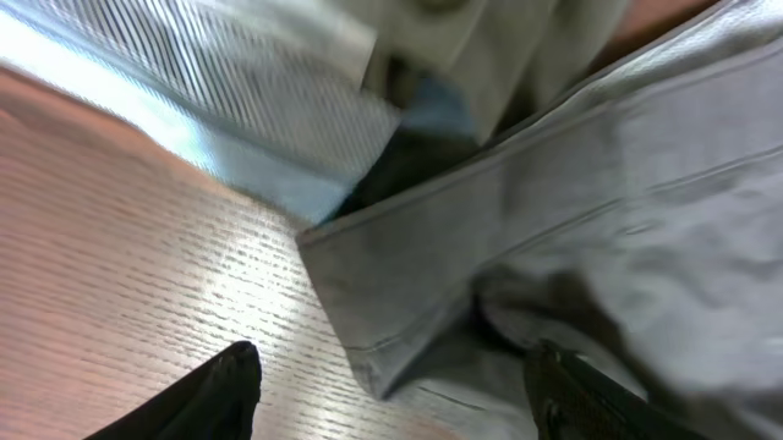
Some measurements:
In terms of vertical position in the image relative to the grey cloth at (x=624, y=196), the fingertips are further down.
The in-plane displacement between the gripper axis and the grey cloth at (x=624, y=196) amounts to 8.7 cm to the right and 1.5 cm up.
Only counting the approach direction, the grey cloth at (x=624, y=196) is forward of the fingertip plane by 6.8 cm.
